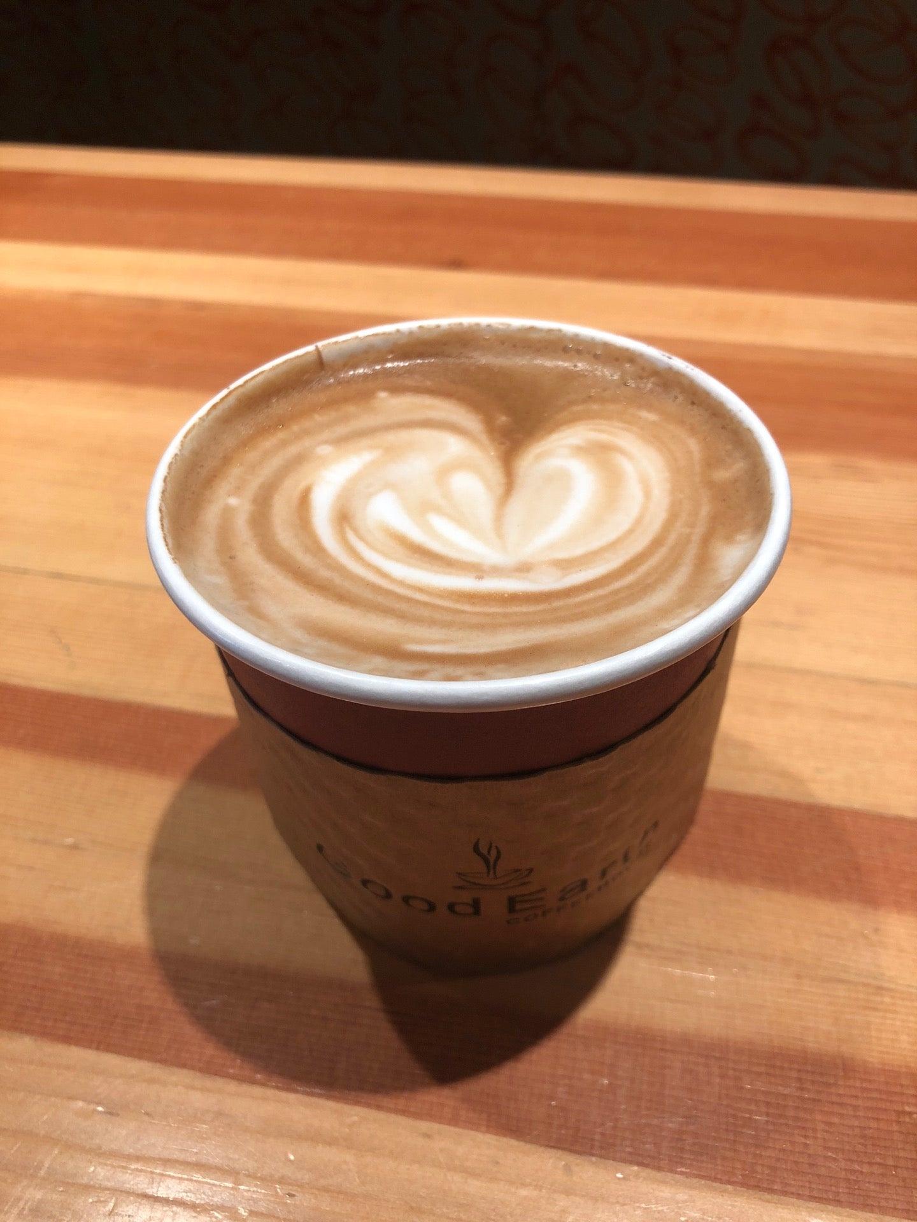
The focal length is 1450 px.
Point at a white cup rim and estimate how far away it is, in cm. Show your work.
Position in the image: (479, 687)
Edge pixels: (167, 589), (788, 535)
Size in the image = sqrt((788 - 167)^2 + (589 - 535)^2) = 623 px
Physical size: about 9.1 cm
Depth = focal length * physical size / size in the image = 1450 * 9.1 / 623 = 21.2 cm
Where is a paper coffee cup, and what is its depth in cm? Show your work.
Position in the image: (484, 754)
Edge pixels: (269, 798), (719, 710)
Size in the image = sqrt((719 - 269)^2 + (798 - 710)^2) = 459 px
Physical size: about 7.3 cm
Depth = focal length * physical size / size in the image = 1450 * 7.3 / 459 = 23.1 cm
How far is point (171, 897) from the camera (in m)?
0.293
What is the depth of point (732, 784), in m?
0.308
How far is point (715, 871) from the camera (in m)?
0.292
